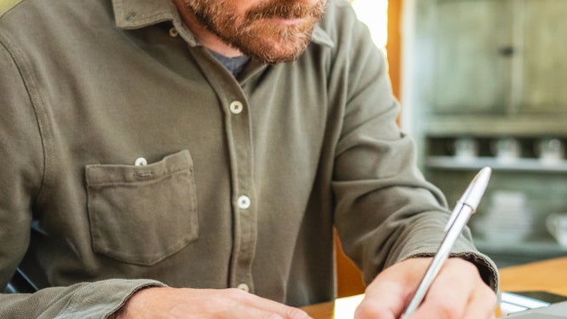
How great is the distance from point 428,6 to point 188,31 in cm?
358

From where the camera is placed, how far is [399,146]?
1.46 m

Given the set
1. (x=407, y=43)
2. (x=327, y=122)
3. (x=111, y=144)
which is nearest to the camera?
(x=111, y=144)

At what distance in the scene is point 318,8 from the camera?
1.23 m

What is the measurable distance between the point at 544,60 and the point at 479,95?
0.38 m

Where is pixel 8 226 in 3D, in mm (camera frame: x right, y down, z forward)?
(-339, 82, 1145)

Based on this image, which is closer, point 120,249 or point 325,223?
point 120,249

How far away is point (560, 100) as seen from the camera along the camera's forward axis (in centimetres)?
440

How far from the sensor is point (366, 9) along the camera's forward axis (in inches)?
216

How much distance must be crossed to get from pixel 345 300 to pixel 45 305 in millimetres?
466

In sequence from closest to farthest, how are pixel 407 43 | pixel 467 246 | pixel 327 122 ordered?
pixel 467 246 < pixel 327 122 < pixel 407 43

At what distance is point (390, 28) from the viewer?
5.37 metres

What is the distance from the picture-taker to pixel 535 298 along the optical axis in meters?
1.24

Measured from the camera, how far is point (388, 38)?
5389mm

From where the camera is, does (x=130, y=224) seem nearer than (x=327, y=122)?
Yes

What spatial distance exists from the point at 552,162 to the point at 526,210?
30cm

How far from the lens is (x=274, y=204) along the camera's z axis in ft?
4.70

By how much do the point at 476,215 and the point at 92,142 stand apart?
3.80 meters

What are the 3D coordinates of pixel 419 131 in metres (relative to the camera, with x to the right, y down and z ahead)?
(0.72, -0.15, 4.82)

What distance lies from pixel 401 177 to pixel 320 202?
18 cm

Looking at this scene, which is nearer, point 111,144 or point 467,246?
point 467,246

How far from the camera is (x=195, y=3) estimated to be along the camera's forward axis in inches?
51.2

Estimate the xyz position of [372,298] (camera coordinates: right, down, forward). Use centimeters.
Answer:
(8, 13, 85)
